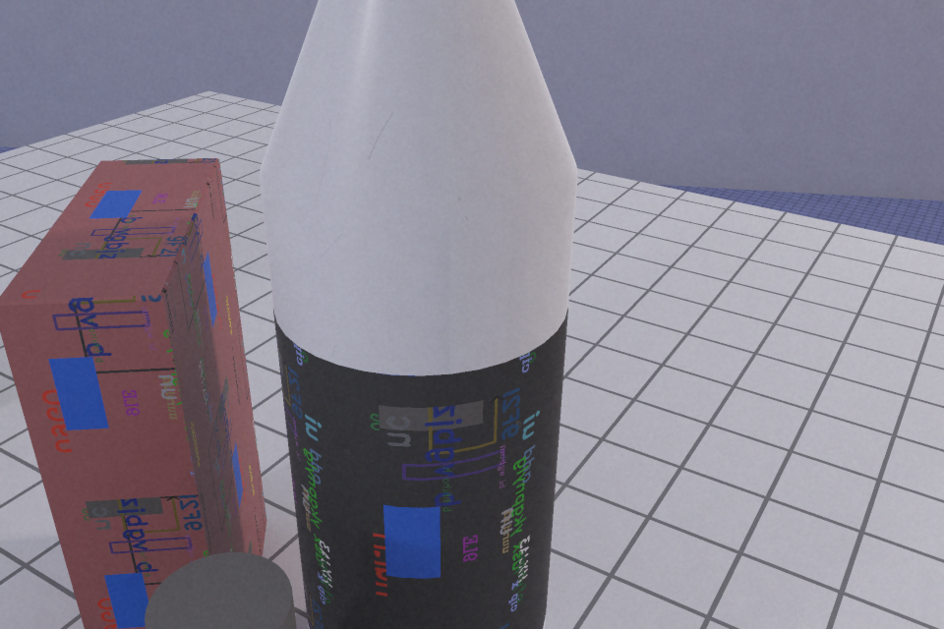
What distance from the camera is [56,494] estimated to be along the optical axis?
0.24m

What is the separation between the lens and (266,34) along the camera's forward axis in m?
3.15

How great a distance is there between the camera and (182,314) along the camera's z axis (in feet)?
0.76

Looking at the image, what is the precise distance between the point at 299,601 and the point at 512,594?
123 mm

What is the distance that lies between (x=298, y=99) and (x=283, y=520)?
0.756 ft

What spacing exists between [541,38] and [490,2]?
2.99 meters

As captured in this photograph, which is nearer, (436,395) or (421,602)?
(436,395)

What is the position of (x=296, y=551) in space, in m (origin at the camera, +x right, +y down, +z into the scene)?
(-0.071, 0.096, 0.361)

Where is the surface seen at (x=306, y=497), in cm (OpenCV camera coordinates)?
(-4.4, 4.9, 23.7)

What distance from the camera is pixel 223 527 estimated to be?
0.909ft

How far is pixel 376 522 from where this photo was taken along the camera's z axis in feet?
0.73

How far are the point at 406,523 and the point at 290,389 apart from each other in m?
0.04

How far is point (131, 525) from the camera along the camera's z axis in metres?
0.24

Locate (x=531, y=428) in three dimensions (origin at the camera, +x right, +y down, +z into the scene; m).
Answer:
(0.015, 0.028, 0.223)

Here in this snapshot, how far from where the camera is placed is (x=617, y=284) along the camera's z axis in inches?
22.44

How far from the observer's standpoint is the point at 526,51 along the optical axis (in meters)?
0.20

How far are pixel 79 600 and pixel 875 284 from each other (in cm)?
49.9

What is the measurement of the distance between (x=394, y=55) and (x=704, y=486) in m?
0.28

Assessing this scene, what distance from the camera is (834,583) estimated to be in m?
0.35

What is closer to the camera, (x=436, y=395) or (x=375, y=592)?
(x=436, y=395)

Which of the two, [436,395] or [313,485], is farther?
[313,485]
